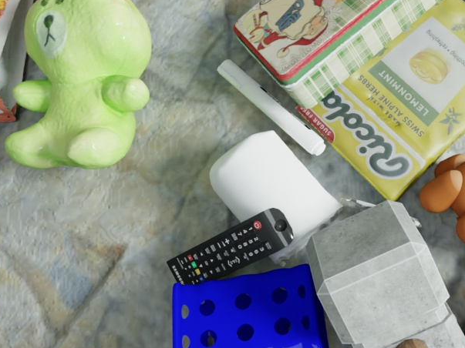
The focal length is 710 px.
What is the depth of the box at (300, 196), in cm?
60.6
